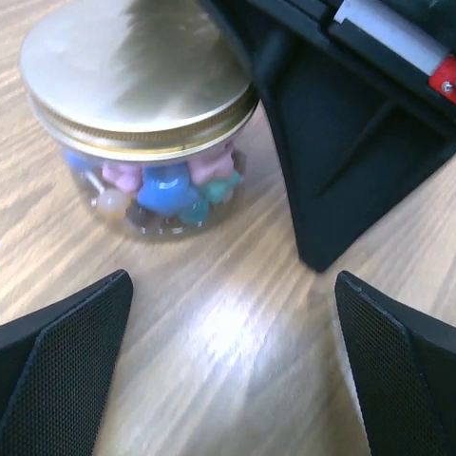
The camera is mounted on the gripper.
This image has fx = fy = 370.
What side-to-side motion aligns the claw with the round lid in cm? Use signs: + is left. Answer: 2.8
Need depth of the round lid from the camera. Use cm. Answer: 12.2
